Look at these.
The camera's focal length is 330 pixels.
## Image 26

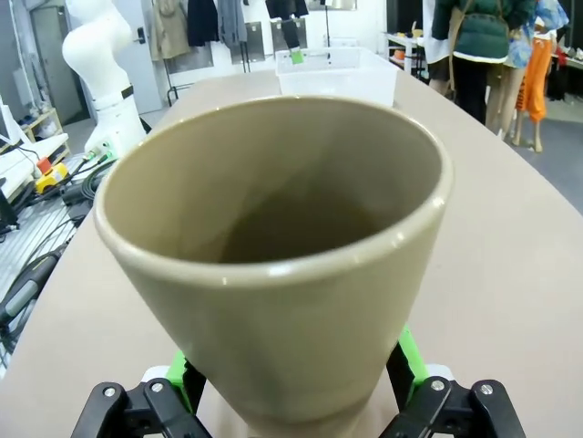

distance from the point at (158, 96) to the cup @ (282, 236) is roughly 4.01 metres
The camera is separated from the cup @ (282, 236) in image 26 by 0.14 metres.
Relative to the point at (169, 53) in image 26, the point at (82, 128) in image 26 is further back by 0.50 metres.
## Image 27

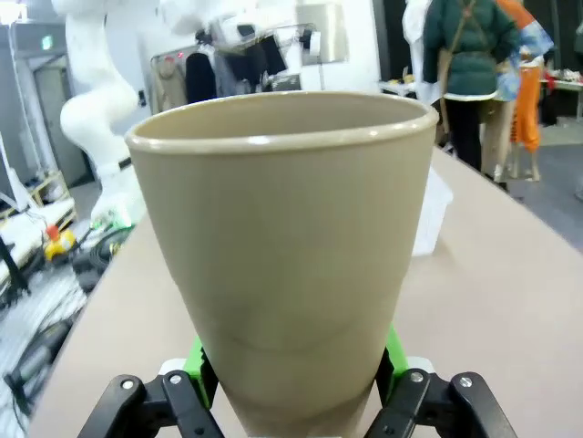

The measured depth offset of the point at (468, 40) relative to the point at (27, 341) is 0.86 metres.
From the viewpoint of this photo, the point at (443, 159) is 0.57 metres away.
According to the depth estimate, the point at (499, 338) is 0.23 metres from the camera.
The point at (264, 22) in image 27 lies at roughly 0.37 metres from the camera.
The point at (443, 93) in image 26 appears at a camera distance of 1.97 metres.
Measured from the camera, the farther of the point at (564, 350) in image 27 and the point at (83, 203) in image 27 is the point at (83, 203) in image 27.
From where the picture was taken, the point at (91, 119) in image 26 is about 3.94 metres away.
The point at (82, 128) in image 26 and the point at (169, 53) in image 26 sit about 1.65 metres from each other.
